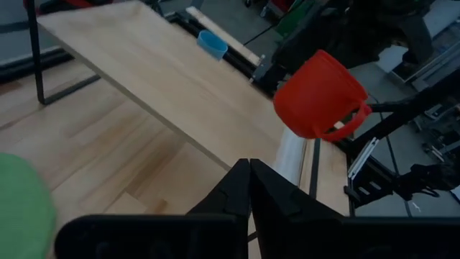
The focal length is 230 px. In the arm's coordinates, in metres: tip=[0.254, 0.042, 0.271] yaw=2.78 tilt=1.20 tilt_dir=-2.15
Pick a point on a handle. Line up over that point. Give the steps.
Handle: pixel (356, 121)
Going straight down, the gripper lands: below the picture
Error right in the picture ≈ 0.138 m
Error up in the picture ≈ 0.114 m
Picture right, in the arm's axes = (cos(yaw), sin(yaw)) = (cos(2.78), sin(2.78)) = (-0.935, 0.354)
Picture up, in the arm's axes = (-sin(yaw), cos(yaw)) = (-0.354, -0.935)
Move = error right × picture right + error up × picture up = 0.138 × (-0.935, 0.354) + 0.114 × (-0.354, -0.935) = (-0.169, -0.058) m
New position = tip + move = (0.254, 0.042) + (-0.169, -0.058) = (0.085, -0.016) m
Length of the move = √((-0.169)² + (-0.058)²) = 0.179 m
Lined up before the move (within 0.02 m)? 0.179 ≥ 0.02, so no
